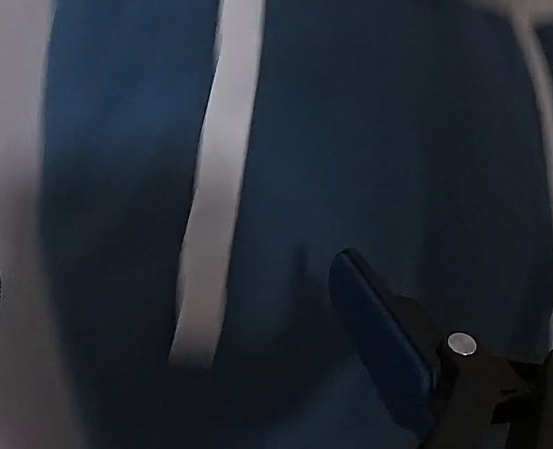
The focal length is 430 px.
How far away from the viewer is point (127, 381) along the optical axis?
125 millimetres

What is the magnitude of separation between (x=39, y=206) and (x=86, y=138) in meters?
0.028

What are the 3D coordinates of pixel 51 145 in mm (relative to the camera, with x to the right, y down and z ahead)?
(-72, -24, 121)

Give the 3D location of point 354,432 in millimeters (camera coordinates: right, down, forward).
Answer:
(31, 72, 134)

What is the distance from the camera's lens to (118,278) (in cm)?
12.7

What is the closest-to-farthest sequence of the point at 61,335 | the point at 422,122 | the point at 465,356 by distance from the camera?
the point at 465,356 < the point at 61,335 < the point at 422,122

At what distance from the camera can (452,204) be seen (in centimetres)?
15.0

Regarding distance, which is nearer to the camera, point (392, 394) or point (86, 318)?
point (392, 394)

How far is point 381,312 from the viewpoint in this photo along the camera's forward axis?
0.317ft

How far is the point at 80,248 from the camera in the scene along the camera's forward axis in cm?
12.4

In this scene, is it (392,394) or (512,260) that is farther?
(512,260)

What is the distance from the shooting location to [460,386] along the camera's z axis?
0.230 ft

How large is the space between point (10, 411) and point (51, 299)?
4.5 cm

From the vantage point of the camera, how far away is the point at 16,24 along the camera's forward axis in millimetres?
128

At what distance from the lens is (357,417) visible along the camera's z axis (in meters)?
0.135

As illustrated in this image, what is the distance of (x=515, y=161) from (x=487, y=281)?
52mm

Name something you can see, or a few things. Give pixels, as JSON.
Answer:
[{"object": "white strip", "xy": [229, 104]}]

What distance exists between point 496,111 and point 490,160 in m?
0.023
